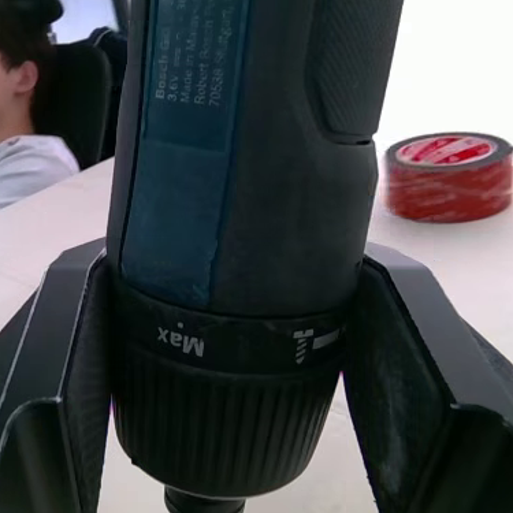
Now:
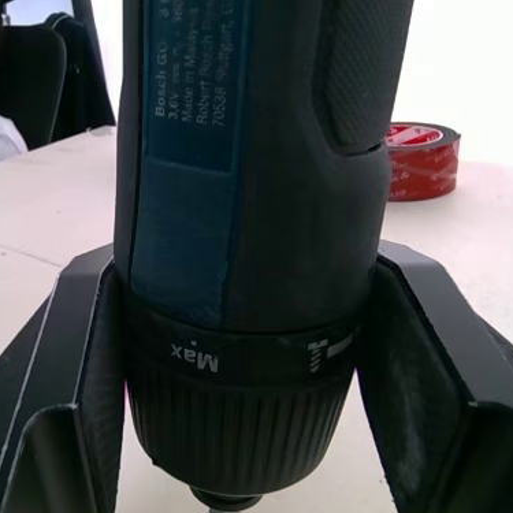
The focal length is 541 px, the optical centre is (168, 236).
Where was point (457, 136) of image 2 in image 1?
[510, 149]
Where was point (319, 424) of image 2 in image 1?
on the gripper
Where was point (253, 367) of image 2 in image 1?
on the gripper
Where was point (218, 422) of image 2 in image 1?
on the gripper
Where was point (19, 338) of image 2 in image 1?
on the gripper
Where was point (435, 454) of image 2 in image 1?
on the gripper
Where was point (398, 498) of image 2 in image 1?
on the gripper
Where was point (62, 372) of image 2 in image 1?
on the gripper
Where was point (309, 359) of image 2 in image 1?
on the gripper
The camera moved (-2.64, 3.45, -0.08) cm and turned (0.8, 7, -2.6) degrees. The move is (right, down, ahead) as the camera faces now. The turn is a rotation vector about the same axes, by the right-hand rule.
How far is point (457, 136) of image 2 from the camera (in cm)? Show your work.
In image 1: (510, 149)
Lens distortion: too large to triangulate
Depth ≈ 46.6 cm
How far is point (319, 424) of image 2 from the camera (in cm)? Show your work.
In image 1: it moves with the camera, so can't triangulate
Depth ≈ 8.1 cm
